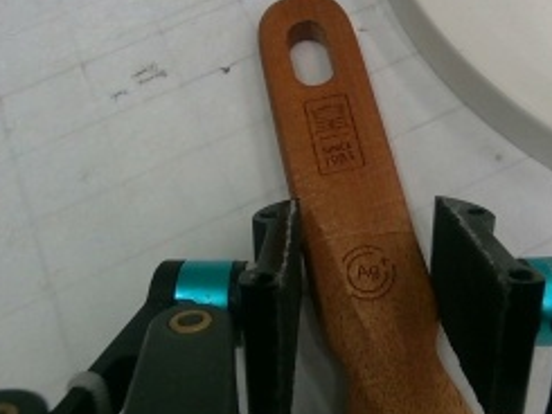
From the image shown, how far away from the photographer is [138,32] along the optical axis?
142 mm

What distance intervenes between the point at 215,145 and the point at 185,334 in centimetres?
7.0

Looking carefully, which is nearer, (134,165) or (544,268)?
(544,268)

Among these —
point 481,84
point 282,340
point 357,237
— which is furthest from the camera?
point 481,84

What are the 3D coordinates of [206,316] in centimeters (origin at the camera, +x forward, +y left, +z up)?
(6.7, 0.9, -1.5)

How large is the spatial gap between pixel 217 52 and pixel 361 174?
0.062 metres

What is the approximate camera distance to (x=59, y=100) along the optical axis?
0.450ft

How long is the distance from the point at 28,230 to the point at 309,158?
7.3cm

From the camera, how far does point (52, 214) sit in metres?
0.125

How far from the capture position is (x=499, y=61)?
11.3cm

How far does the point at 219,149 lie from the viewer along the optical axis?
125 mm

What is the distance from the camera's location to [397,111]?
0.123 m

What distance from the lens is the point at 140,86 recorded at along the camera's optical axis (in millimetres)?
135

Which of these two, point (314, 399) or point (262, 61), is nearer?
point (314, 399)

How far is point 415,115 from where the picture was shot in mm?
122

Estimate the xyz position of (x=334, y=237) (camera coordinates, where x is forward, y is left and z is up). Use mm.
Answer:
(92, -11, -6)

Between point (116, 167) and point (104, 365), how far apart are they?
7.0 cm

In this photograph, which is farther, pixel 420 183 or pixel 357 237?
pixel 420 183

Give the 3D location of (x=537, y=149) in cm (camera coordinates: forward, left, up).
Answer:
(11.1, -6.2, 1.4)

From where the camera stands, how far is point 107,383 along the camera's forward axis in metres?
0.066

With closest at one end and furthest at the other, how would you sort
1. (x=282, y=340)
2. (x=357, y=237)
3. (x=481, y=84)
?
(x=282, y=340), (x=357, y=237), (x=481, y=84)

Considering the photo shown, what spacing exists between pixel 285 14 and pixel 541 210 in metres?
0.079

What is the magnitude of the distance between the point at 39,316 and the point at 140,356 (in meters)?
0.068
